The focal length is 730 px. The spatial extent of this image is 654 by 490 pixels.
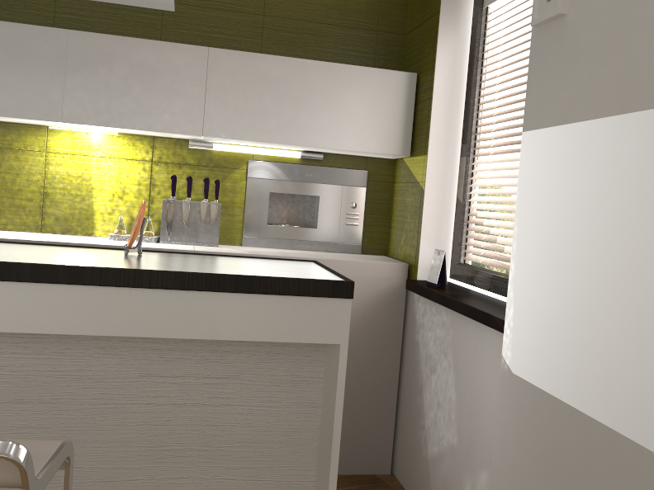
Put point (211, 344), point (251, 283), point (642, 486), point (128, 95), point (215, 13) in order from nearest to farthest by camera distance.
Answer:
point (642, 486) < point (251, 283) < point (211, 344) < point (128, 95) < point (215, 13)

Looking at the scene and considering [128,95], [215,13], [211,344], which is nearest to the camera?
[211,344]

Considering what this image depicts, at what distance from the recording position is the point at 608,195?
182 centimetres

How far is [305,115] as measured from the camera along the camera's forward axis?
144 inches

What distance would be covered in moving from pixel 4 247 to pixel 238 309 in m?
0.87

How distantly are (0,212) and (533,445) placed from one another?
2.86m

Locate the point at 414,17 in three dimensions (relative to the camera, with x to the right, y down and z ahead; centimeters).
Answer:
(47, -122, 391)

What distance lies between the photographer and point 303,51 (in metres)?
3.96

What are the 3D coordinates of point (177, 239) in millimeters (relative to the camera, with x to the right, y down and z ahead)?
(-760, -28, 3764)

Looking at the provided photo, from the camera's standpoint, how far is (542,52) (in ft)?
7.27

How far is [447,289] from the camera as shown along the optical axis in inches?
128

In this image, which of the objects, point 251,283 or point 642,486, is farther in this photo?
point 251,283

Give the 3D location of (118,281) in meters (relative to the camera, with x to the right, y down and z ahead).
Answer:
(-0.59, 0.10, 2.10)

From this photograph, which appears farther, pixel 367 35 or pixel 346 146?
pixel 367 35

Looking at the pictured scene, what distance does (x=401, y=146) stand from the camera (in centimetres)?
376

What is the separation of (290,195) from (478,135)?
3.57 ft

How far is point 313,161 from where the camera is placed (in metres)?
4.02

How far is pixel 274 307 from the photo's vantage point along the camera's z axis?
2196 millimetres

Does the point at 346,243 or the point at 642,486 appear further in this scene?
the point at 346,243

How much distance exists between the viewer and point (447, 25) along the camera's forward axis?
3530 mm

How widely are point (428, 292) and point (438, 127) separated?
850 mm

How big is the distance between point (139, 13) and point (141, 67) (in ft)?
1.52

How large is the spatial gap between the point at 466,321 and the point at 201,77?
5.65 feet
